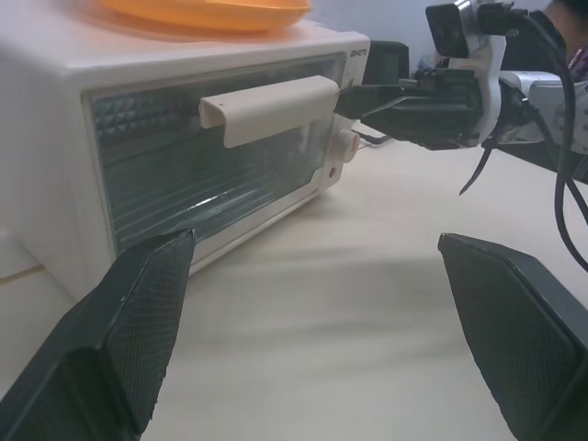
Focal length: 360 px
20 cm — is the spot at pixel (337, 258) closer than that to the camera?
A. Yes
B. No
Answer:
B.
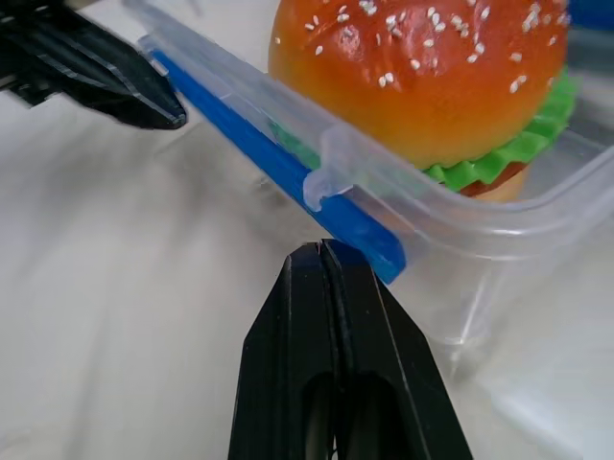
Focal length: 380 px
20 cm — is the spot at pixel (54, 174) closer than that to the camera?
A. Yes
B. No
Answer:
B.
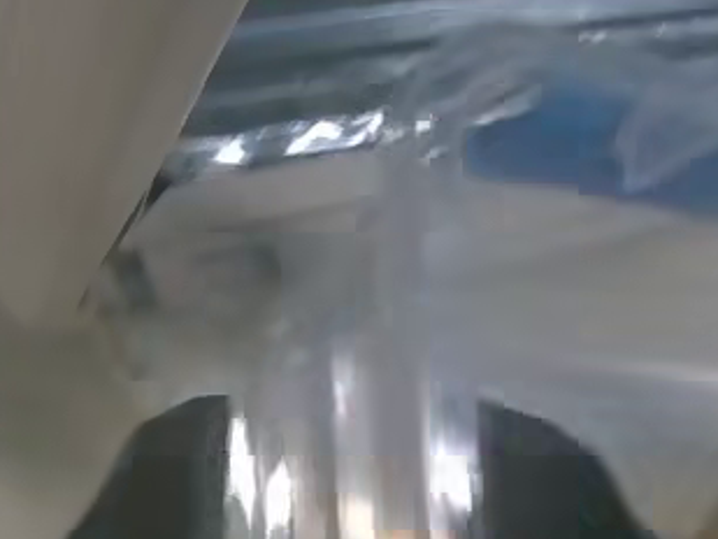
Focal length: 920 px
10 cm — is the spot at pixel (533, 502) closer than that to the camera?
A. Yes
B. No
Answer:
A.
